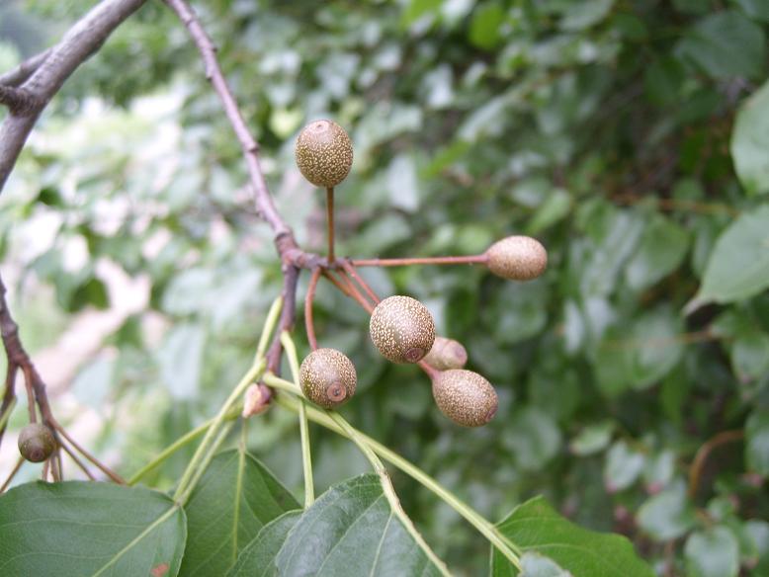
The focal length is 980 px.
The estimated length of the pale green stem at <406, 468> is 5cm.
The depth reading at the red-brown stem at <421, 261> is 18cm.
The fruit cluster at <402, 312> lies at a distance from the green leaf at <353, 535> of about 4cm.
